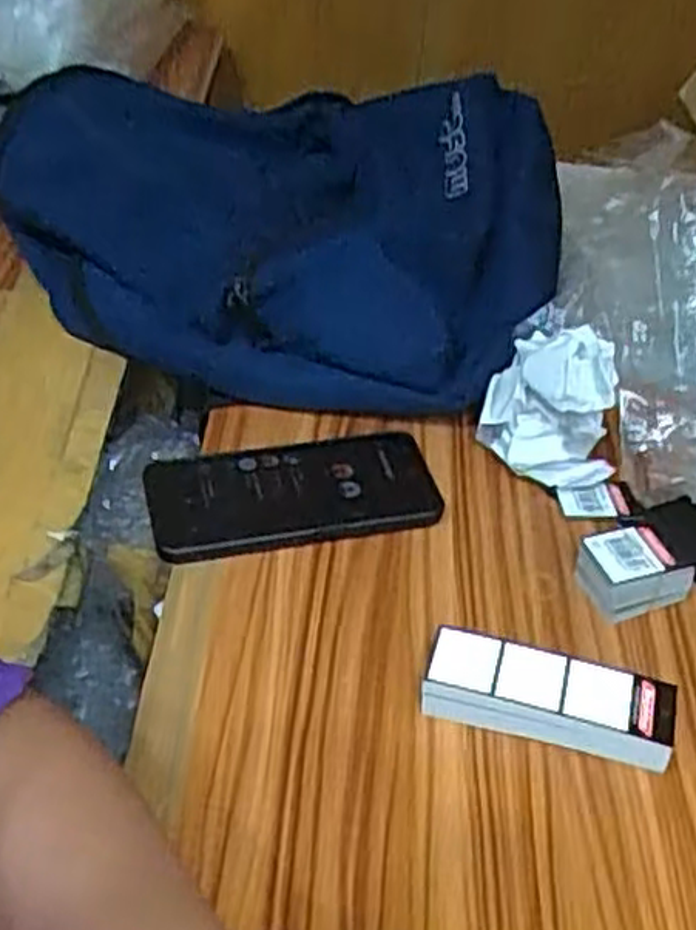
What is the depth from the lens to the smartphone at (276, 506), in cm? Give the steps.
Opposite edges: (148, 517), (435, 481)
Actual size across the view ≈ 17.2 cm
Size in the image = √((435 - 148)² + (517 - 481)²) = 289 px
Focal length ≈ 990 px
Depth = focal length × actual size / size in the image = 990 × 17.2 / 289 = 58.9 cm
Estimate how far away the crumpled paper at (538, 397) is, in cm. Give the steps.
Opposite edges: (554, 331), (554, 488)
Actual size across the view ≈ 9.5 cm
Size in the image = 488 - 331 = 157 px
Depth = focal length × actual size / size in the image = 990 × 9.5 / 157 = 59.9 cm
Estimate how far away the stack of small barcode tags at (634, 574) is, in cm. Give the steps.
Opposite edges: (574, 574), (694, 574)
Actual size across the view ≈ 6.7 cm
Size in the image = 694 - 574 = 120 px
Depth = focal length × actual size / size in the image = 990 × 6.7 / 120 = 55.3 cm
